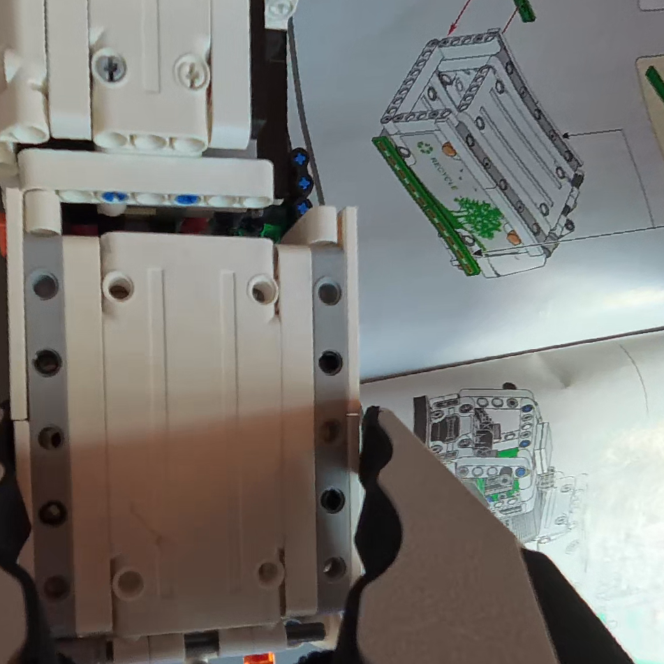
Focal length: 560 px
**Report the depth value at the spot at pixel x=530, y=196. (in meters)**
0.257

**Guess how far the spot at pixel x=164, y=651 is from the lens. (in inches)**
4.3

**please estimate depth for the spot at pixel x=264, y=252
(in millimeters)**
133

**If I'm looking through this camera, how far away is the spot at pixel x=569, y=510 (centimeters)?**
24.2

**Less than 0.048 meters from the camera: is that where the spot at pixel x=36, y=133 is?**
No

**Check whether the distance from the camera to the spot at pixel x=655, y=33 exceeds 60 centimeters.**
No

